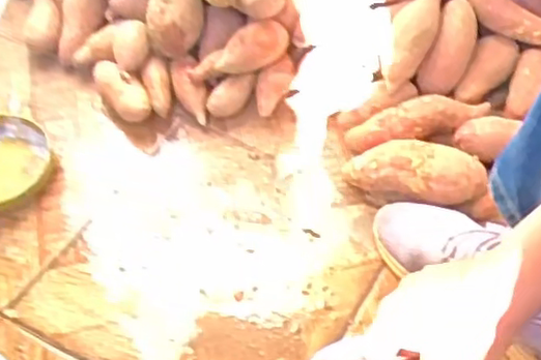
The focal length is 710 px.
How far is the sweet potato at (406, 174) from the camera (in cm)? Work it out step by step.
Endpoints: (343, 170), (488, 176)
Physical size ≈ 15.8 cm
Apparent size = √((488 - 343)² + (176 - 170)²) = 145 px
Distance = focal length × physical size / apparent size = 710 × 15.8 / 145 = 77.4 cm
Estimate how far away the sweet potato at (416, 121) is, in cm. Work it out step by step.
Endpoints: (347, 148), (488, 103)
Physical size ≈ 17.3 cm
Apparent size = √((488 - 347)² + (148 - 103)²) = 148 px
Distance = focal length × physical size / apparent size = 710 × 17.3 / 148 = 83.0 cm
